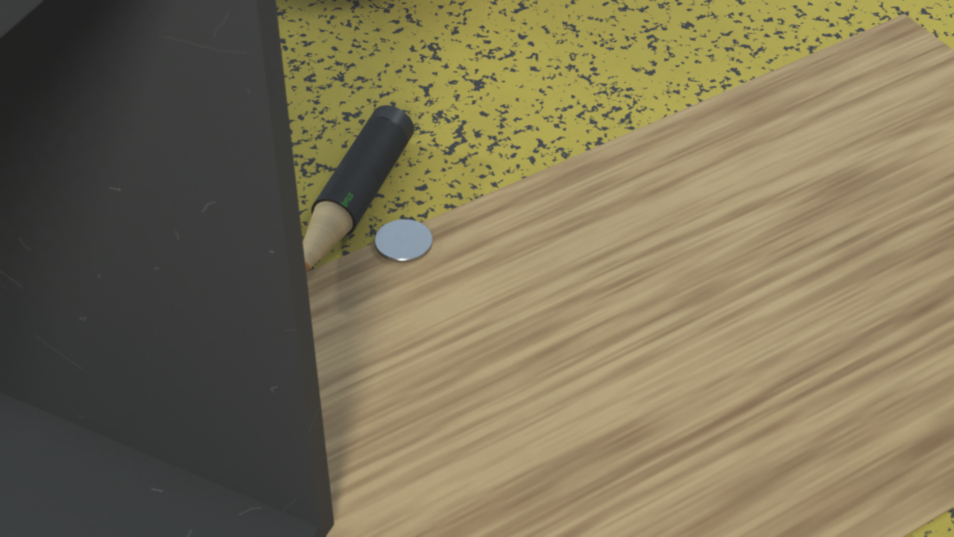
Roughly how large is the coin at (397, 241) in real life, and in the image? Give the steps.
Physical size ≈ 2.1 cm
Edges: (375, 241), (432, 241)
Size in the image = 432 - 375 = 57 px
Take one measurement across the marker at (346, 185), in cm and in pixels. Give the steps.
Physical size ≈ 1.8 cm
Edges: (331, 176), (371, 201)
Size in the image = √((371 - 331)² + (201 - 176)²) = 47 px
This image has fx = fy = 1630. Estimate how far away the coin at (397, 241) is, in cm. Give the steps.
Depth = focal length × physical size / size in the image = 1630 × 2.1 / 57 = 60.1 cm
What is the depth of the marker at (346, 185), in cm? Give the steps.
Depth = focal length × physical size / size in the image = 1630 × 1.8 / 47 = 62.4 cm
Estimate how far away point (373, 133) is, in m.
0.629
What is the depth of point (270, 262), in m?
0.432
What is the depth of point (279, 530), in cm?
51.1
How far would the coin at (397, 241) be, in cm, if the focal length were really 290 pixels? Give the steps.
Depth = focal length × physical size / size in the image = 290 × 2.1 / 57 = 10.7 cm
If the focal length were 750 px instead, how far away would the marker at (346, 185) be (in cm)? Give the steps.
Depth = focal length × physical size / size in the image = 750 × 1.8 / 47 = 28.7 cm
